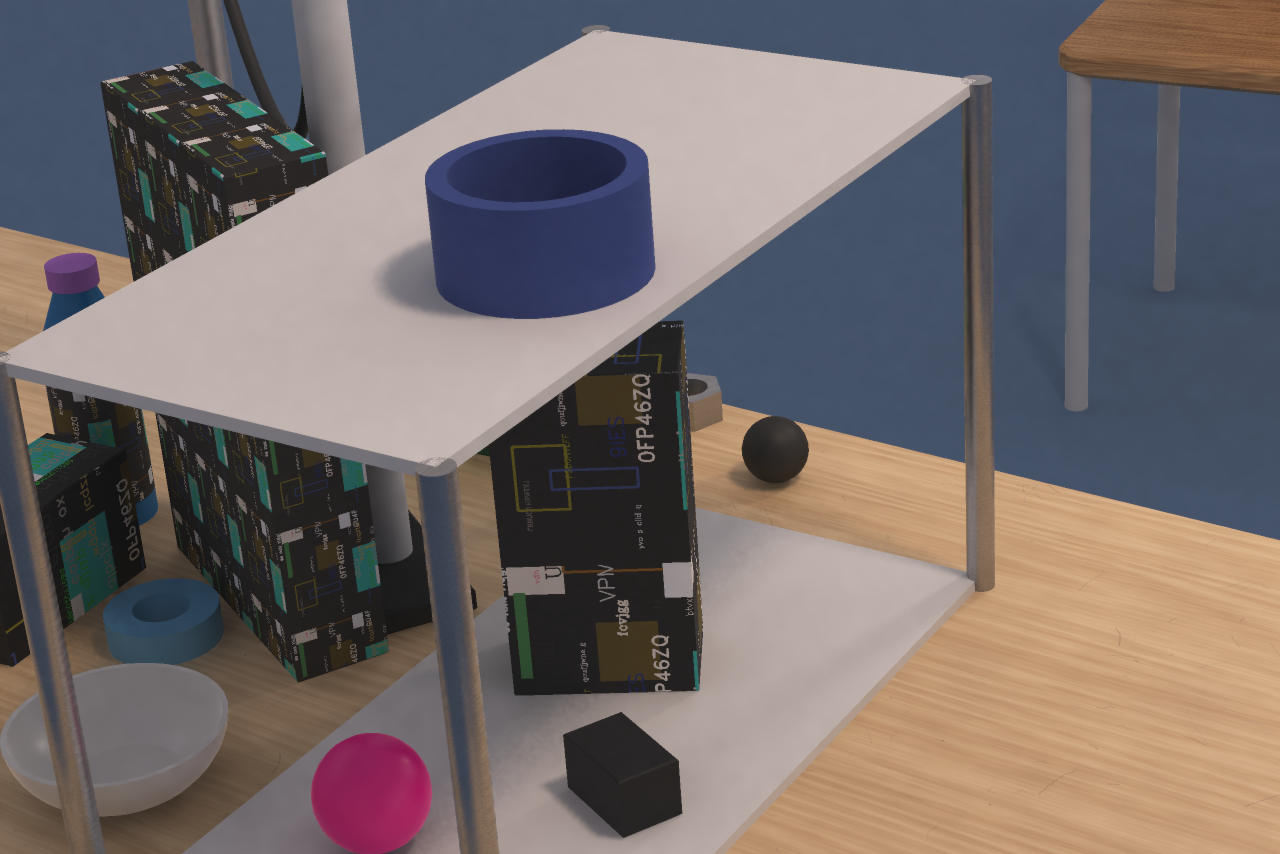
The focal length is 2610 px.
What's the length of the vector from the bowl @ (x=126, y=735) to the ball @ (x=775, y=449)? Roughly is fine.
Approximately 0.4 m
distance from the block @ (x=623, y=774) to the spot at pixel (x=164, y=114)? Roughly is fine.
Approximately 0.4 m
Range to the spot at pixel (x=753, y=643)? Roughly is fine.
Approximately 1.4 m
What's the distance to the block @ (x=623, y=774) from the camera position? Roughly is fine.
Approximately 1.2 m
